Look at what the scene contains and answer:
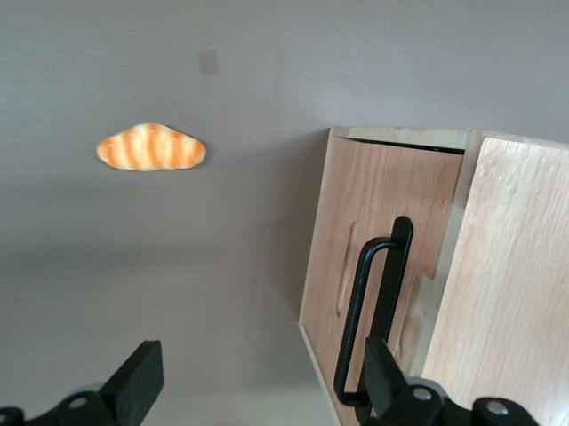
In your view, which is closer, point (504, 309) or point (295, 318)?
point (504, 309)

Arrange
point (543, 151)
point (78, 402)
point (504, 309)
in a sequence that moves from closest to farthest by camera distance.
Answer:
point (78, 402), point (543, 151), point (504, 309)

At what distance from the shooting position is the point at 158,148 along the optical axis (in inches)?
17.76

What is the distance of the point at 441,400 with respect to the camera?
10.0 cm

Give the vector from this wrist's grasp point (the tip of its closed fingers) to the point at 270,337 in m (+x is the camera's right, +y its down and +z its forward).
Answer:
(-0.016, 0.154, 0.430)

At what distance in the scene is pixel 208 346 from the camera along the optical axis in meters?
0.577

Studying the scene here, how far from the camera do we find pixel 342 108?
1.700ft

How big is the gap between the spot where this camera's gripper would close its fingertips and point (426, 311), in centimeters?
14.5

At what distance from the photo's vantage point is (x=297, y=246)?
56.0cm

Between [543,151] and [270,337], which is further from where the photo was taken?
[270,337]

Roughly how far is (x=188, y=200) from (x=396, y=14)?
0.407 meters

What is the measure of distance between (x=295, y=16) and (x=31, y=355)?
63.7 centimetres

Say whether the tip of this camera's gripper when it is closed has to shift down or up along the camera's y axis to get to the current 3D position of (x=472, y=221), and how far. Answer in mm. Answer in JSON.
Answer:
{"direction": "up", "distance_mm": 50}

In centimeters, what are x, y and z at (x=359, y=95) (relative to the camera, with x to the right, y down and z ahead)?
(10.9, -18.5, 51.8)

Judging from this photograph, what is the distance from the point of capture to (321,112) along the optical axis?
1.685 feet

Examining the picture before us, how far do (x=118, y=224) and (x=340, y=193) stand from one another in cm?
32.2

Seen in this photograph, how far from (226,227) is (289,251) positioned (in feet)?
0.357

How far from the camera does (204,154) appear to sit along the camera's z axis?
48.4 cm

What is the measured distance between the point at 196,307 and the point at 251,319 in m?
0.093

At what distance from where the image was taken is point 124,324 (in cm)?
54.0

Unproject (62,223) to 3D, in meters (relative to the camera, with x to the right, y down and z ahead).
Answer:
(-0.319, 0.007, 0.486)

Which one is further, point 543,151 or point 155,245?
point 155,245

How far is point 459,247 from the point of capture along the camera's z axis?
225mm

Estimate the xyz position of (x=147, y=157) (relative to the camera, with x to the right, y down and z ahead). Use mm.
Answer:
(-184, -80, 452)

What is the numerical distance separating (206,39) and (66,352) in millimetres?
515

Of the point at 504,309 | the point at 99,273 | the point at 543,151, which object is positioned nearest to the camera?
the point at 543,151

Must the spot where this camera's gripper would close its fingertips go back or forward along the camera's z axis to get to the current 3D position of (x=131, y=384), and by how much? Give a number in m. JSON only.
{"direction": "back", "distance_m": 0.046}
